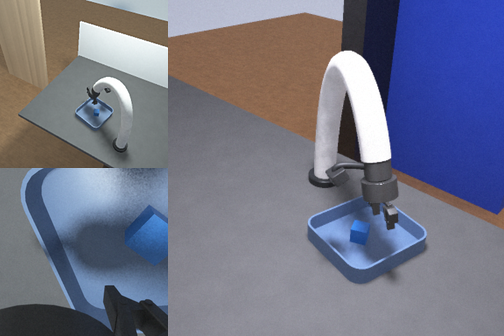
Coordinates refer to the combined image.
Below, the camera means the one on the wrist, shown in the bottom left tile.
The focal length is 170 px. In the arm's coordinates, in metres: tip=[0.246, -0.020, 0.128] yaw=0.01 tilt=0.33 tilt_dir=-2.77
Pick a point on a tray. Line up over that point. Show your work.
Tray: at (95, 231)
Going straight down, the gripper lands at: (82, 237)
Gap right in the picture ≈ 0.015 m
Gap up in the picture ≈ 0.010 m
Picture right, in the arm's axes = (cos(yaw), sin(yaw)) = (cos(0.01), sin(0.01)) = (1.000, 0.010)
Picture up, in the arm's axes = (-sin(yaw), cos(yaw)) = (-0.010, 1.000)
Move = gap right × picture right + gap up × picture up = 0.015 × (1.000, 0.010) + 0.010 × (-0.010, 1.000) = (0.015, 0.010) m
New position = tip + move = (0.246, -0.020) + (0.015, 0.010) = (0.261, -0.010) m
Length of the move = √(0.015² + 0.010²) = 0.018 m
Lined up to begin with (within 0.02 m)? 0.018 < 0.02, so yes
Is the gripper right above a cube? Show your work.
Cube: at (152, 236)
Going straight down, the gripper lands at: (82, 237)
Gap right in the picture ≈ 0.071 m
Gap up in the picture ≈ 0.027 m
Picture right, in the arm's axes = (cos(yaw), sin(yaw)) = (cos(0.01), sin(0.01)) = (1.000, 0.010)
Picture up, in the arm's axes = (-sin(yaw), cos(yaw)) = (-0.010, 1.000)
Move = gap right × picture right + gap up × picture up = 0.071 × (1.000, 0.010) + 0.027 × (-0.010, 1.000) = (0.071, 0.028) m
New position = tip + move = (0.246, -0.020) + (0.071, 0.028) = (0.317, 0.008) m
Length of the move = √(0.071² + 0.028²) = 0.076 m
Lined up (within 0.02 m)? 0.076 ≥ 0.02, so no
